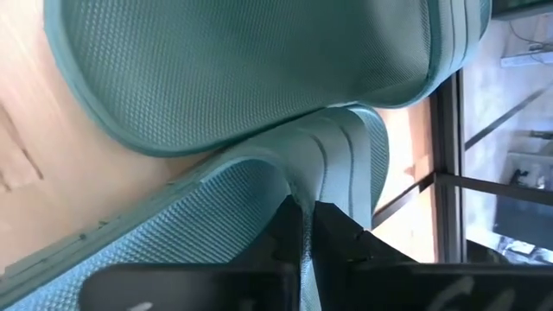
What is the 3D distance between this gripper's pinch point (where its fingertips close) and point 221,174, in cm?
3.7

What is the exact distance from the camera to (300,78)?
15.1cm

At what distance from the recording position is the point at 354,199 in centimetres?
14.5

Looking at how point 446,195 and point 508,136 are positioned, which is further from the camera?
point 508,136

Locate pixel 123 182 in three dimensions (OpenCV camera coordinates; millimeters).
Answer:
(-67, 12, 122)

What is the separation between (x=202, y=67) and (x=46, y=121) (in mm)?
62

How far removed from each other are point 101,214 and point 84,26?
0.243 ft

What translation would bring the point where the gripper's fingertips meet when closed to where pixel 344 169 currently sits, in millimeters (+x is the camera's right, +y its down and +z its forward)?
(22, -12, 23)

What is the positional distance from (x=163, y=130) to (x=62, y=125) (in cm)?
3.9

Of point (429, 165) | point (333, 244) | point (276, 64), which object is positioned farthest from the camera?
point (429, 165)

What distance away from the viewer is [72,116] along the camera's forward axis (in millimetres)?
109

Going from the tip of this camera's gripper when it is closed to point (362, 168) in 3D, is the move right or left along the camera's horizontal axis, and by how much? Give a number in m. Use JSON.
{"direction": "right", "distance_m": 0.035}

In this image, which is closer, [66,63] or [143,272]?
[143,272]

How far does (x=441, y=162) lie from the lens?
0.928 ft

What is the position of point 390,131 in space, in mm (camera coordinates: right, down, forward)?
(95, -20, 232)

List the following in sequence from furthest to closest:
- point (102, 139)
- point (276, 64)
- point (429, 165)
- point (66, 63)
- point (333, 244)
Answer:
point (429, 165) → point (276, 64) → point (102, 139) → point (66, 63) → point (333, 244)

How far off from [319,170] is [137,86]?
0.076 meters

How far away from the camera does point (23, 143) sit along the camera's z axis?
102mm

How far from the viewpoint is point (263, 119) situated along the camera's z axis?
13.4 cm

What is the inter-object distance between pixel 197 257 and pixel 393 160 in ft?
0.607

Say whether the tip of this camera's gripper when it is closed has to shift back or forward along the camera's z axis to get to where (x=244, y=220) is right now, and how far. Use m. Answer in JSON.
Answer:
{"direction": "forward", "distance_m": 0.021}

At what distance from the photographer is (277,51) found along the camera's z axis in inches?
5.59

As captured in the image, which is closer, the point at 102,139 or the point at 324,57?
the point at 102,139

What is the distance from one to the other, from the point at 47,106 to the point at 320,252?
0.112 m

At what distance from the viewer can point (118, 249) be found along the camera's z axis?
3.92 inches

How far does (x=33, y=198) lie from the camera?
0.106m

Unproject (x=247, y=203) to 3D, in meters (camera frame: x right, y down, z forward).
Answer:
(-0.013, 0.022, 0.130)
